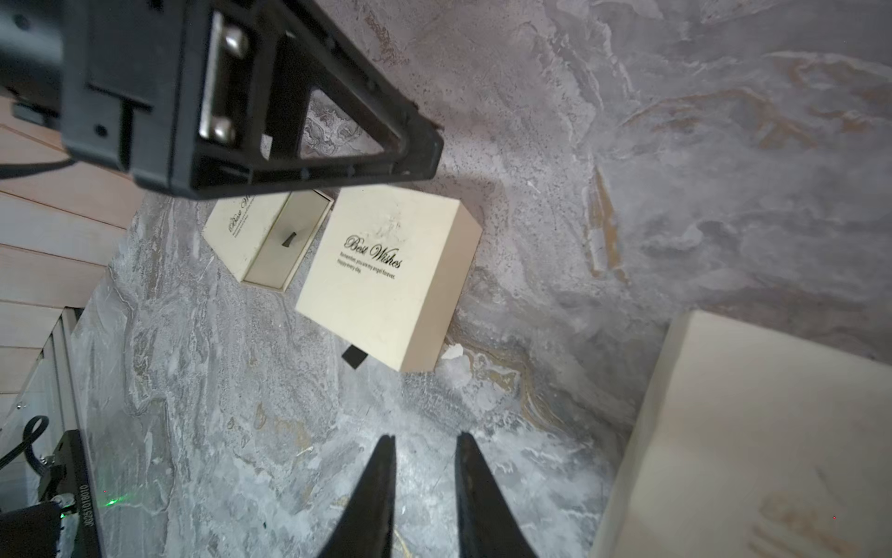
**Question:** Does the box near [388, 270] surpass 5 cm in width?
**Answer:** yes

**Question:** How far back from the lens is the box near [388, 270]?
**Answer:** approximately 155 mm

